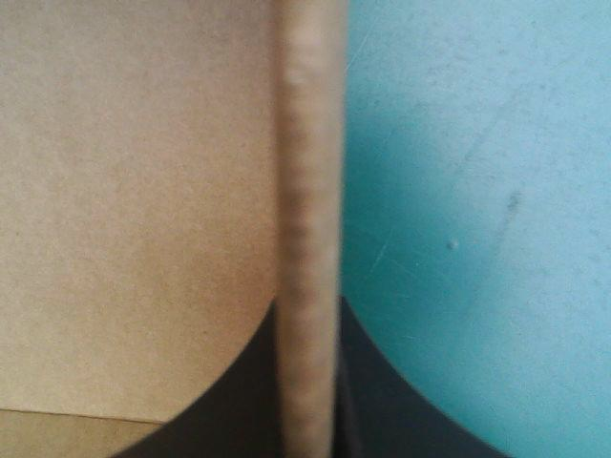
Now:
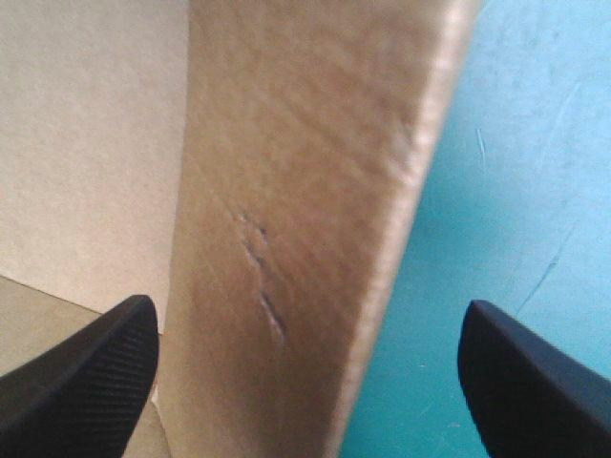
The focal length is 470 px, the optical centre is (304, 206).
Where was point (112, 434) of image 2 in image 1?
on the gripper
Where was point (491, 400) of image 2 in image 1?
on the gripper
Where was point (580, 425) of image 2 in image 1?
on the gripper
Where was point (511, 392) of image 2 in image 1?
on the gripper
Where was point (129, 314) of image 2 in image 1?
on the gripper
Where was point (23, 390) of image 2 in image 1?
on the gripper
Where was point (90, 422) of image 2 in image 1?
on the gripper
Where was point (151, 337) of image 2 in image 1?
on the gripper
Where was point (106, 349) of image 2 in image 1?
on the gripper
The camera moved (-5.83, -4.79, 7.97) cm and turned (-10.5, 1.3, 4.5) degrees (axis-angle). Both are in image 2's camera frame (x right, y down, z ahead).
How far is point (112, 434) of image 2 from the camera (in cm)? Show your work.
Same point in image 1: it moves with the camera, so can't triangulate
Estimated depth: about 9.8 cm
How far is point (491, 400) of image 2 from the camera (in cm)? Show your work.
Same point in image 1: it moves with the camera, so can't triangulate
Estimated depth: about 10.4 cm
